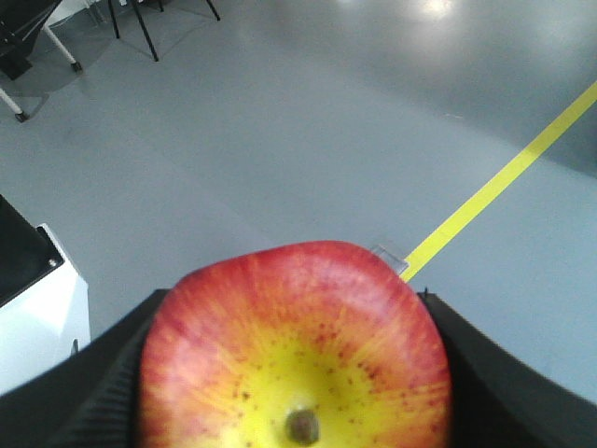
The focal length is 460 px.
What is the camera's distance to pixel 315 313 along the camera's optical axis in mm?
89

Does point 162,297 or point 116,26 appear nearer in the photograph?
point 162,297

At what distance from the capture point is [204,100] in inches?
86.05

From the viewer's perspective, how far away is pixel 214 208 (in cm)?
166.4

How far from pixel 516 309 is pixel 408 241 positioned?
34.6 centimetres

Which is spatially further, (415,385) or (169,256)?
(169,256)

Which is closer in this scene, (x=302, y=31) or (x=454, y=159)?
(x=454, y=159)

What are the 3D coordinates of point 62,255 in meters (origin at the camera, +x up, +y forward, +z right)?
(-0.053, 0.526, -0.268)

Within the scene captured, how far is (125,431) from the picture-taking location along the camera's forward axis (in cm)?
8.0

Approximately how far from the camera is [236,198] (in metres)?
1.67

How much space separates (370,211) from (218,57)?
4.651ft

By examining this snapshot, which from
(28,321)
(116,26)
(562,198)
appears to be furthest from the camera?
(116,26)

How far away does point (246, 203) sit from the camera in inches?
64.76

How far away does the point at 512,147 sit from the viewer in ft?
5.16

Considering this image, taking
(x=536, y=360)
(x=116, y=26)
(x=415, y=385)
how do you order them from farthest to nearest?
(x=116, y=26) → (x=536, y=360) → (x=415, y=385)

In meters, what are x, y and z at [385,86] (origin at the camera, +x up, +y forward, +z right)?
(0.523, 1.970, 0.372)

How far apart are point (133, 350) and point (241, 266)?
26mm

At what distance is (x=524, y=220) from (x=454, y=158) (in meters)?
0.34

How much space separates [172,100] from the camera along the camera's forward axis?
2244 mm

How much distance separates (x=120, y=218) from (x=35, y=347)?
4.234 feet

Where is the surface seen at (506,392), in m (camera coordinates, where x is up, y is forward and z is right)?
(-0.029, 0.073, 0.033)

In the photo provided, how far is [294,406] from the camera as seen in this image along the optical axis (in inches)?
3.38
